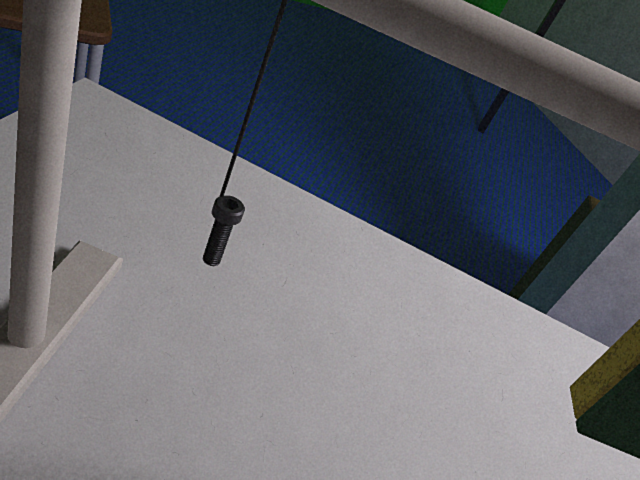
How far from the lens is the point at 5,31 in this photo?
2.028 m

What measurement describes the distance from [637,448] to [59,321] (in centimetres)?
28.9

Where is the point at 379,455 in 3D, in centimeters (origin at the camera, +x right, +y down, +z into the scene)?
(3.5, 12.8, 35.4)

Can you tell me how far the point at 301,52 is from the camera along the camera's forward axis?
9.152 feet

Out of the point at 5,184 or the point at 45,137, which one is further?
the point at 5,184

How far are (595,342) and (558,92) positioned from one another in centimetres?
40.1

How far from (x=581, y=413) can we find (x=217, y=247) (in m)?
0.163

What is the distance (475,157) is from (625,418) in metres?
2.494

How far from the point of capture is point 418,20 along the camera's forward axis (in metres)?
0.175

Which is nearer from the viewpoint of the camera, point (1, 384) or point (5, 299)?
point (1, 384)

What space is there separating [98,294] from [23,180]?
0.435 ft

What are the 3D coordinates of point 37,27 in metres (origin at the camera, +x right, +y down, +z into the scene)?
(-0.096, -0.072, 0.202)

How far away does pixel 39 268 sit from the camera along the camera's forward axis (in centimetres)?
27.7

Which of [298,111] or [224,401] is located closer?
[224,401]

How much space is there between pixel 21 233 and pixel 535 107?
3498 mm

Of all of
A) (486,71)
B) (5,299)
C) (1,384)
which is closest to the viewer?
(486,71)

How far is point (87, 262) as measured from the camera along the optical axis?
1.206 ft

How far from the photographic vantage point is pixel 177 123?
1.988 meters

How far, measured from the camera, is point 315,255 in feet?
1.541

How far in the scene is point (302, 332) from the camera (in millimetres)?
405

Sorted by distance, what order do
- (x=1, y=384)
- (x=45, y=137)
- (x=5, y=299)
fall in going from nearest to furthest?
(x=45, y=137) < (x=1, y=384) < (x=5, y=299)

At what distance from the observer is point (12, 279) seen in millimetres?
282

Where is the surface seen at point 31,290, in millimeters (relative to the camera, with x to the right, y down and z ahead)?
(-137, 24, 284)
